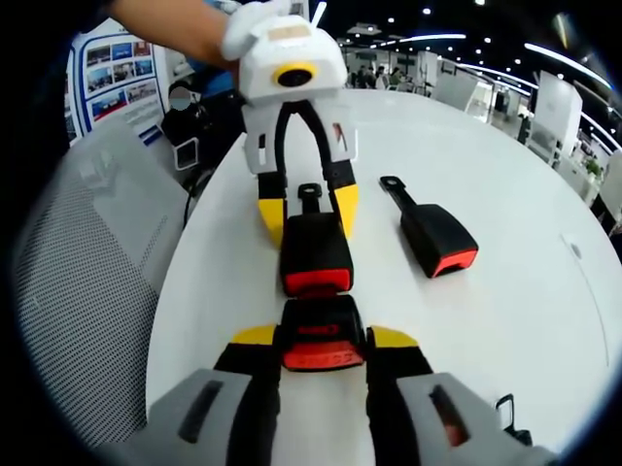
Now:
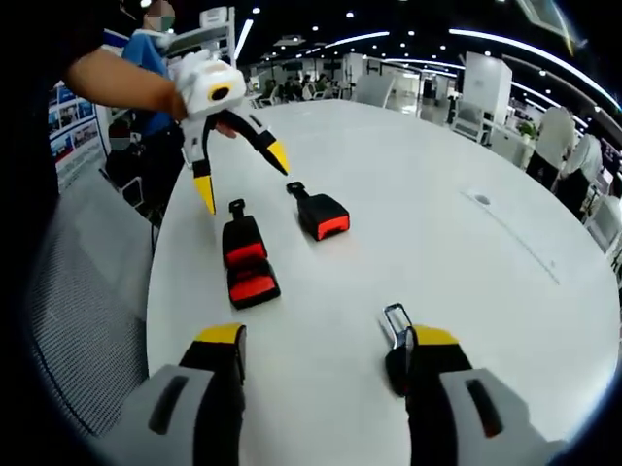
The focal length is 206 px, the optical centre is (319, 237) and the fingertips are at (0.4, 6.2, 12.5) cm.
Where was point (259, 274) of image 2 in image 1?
[341, 339]
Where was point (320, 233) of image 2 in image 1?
[438, 268]
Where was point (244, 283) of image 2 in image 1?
[316, 350]
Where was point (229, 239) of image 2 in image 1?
[297, 251]
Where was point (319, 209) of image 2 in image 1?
[438, 231]
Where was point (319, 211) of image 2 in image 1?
[439, 235]
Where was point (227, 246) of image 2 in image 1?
[289, 260]
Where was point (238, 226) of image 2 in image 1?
[311, 233]
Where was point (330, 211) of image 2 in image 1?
[455, 238]
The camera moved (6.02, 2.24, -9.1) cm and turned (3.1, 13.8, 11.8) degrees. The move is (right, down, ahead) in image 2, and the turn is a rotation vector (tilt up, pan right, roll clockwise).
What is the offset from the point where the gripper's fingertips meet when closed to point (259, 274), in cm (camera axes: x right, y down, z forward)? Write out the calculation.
Same point in image 1: (341, 339)
Lens distortion: small
Without the rotation = (341, 339) rotated by (-3.1, -13.8, -11.8) degrees = (313, 351)
Shift in y = 351 - 274 = 77 px
Pixels from centre = 351 - 237 = 114 px
Depth = (focal length · move down - pixels from centre · move ahead) / shift = (206 · 2.24 - 114 · (-9.1)) / 77 = (461.44 - (-1037.4)) / 77 = 1498.84 / 77 = 19.5 cm
Right of the camera ≈ -6.0 cm
Down from the camera ≈ 3.6 cm
Offset = (right, down, depth) - fingertips = (-6.0, 3.6, 19.5) - (0.4, 6.2, 12.5) = (-6.4, -2.6, 7.0) cm
If I closed now, would that point be between the fingertips? no
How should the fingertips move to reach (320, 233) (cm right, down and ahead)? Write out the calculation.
Same point in image 1: (438, 268)
Lens distortion: too large to triangulate
Depth ≈ 24.9 cm
Right of the camera = (x - centre x) · depth / focal length = (320 - 319) · 24.9 / 206 = 0.1 cm
Down from the camera = (y - centre y) · depth / focal length = (233 - 237) · 24.9 / 206 = -0.5 cm
Offset = (right, down, depth) - fingertips = (0.1, -0.5, 24.9) - (0.4, 6.2, 12.5) = (-0.3, -6.7, 12.4) cm
If I closed now, would that point be between the fingertips? no
